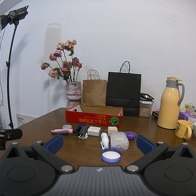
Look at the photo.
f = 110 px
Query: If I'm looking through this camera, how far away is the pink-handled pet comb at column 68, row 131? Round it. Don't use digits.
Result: Eighteen inches.
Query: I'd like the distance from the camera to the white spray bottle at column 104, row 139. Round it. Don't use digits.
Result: Sixteen inches.
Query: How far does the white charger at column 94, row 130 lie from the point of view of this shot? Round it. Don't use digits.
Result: Nineteen inches.
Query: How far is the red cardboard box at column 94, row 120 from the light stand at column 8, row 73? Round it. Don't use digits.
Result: Thirty-five inches.
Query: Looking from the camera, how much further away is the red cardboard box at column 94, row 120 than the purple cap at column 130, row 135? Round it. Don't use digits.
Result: Six inches.
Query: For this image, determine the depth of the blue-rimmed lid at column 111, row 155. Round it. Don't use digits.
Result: Thirteen inches.
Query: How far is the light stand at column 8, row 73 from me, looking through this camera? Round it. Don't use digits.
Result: Thirty inches.
